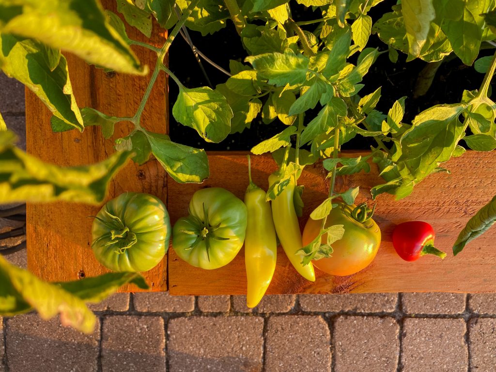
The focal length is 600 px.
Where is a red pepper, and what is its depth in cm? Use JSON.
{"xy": [415, 240], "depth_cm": 56.8}
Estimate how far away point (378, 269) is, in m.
0.616
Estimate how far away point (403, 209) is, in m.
0.610
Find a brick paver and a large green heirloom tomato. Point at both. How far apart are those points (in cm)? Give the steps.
Brick paver: at (350, 303), depth ≈ 86.1 cm
Large green heirloom tomato: at (210, 229), depth ≈ 57.9 cm
Difference in the image plane ≈ 22.2 cm
Depth difference = 86.1 - 57.9 = 28.2 cm
Straight-line distance = √(difference in the image plane² + depth difference²) = √(22.2² + 28.2²) = 35.9 cm
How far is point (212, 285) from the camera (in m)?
0.612
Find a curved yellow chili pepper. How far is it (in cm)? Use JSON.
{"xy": [257, 243], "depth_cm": 59.3}
